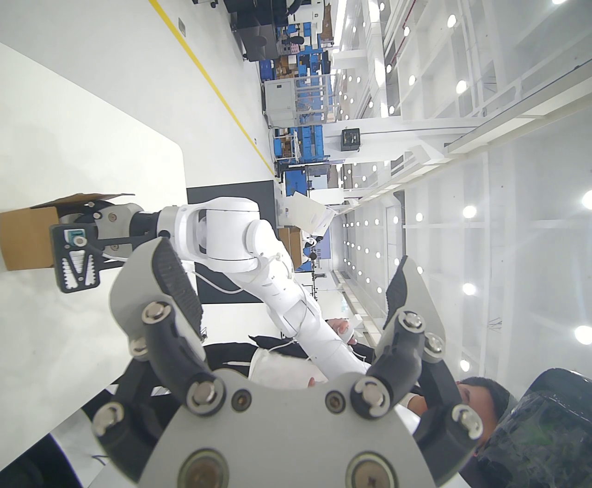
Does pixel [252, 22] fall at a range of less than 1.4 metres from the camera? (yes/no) no
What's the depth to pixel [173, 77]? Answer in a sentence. The depth is 1.80 metres.
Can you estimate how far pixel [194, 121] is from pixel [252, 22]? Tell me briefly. Estimated: 2.57 metres.
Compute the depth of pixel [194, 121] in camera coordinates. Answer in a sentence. The depth is 2.16 metres.
